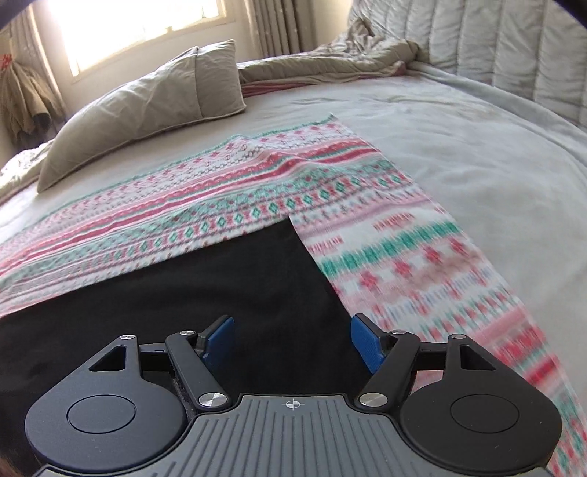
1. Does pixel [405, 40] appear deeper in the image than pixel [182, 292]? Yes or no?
Yes
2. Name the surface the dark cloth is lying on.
A bed with a patterned cover
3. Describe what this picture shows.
A black and blue gripper reaches over a bed where a dark cloth lies on a striped, patterned cover, with a pillow and a bright window behind.
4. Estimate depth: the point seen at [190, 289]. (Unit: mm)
201 millimetres
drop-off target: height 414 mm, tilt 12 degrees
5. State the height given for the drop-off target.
414 mm
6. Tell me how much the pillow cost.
I can't tell the pillow's price from the photo.
